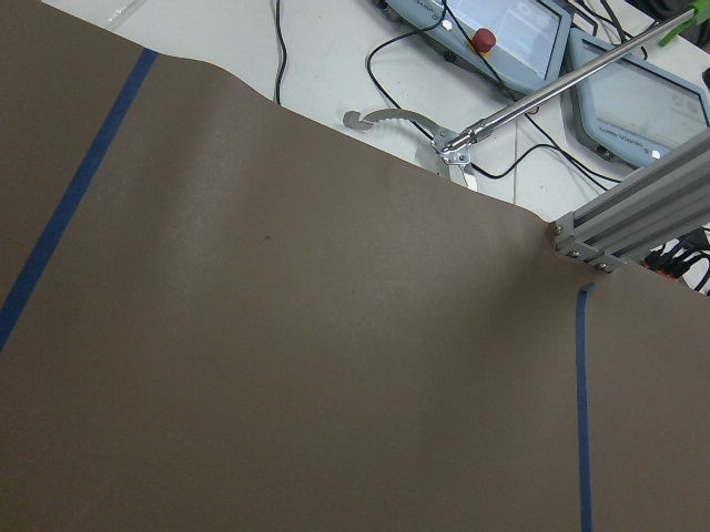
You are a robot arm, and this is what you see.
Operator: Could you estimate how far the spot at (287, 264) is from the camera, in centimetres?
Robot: It's about 35.4 cm away.
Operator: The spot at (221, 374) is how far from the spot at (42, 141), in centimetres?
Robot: roughly 18.2 cm
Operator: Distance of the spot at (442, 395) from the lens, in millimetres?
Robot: Roughly 362 mm.
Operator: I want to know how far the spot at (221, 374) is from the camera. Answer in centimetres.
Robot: About 30.8 cm.
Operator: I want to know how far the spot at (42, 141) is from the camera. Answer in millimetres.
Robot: Estimated at 318 mm.
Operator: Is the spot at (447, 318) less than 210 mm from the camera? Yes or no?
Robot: No
